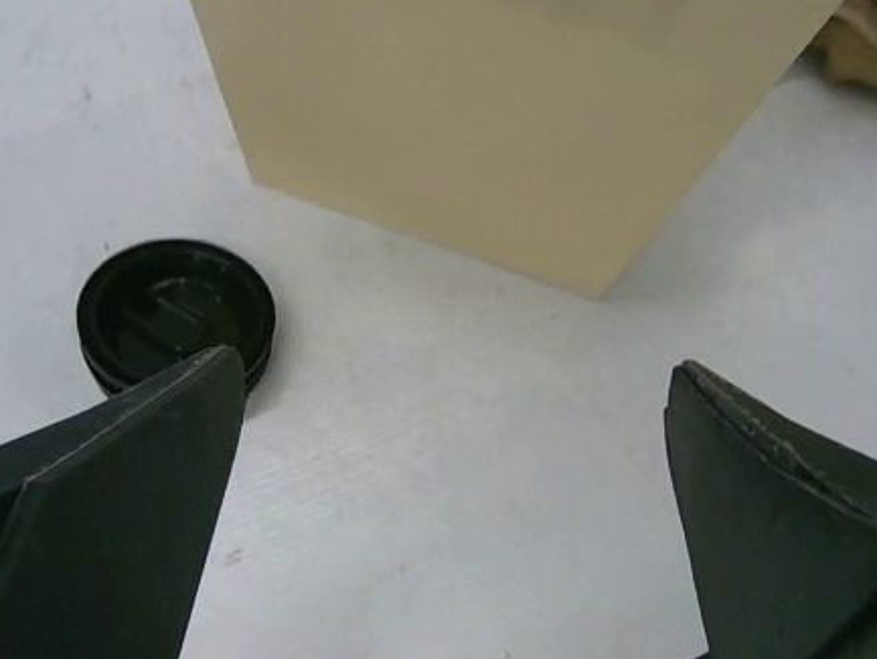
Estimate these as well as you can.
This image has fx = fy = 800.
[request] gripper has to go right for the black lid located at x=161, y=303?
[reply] No
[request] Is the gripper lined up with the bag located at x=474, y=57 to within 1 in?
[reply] No
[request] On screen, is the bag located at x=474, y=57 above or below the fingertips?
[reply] Above
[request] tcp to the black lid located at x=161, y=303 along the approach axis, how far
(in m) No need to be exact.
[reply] Around 0.16 m
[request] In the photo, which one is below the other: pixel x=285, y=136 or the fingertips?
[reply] The fingertips
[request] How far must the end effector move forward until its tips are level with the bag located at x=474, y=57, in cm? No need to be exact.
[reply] Around 15 cm
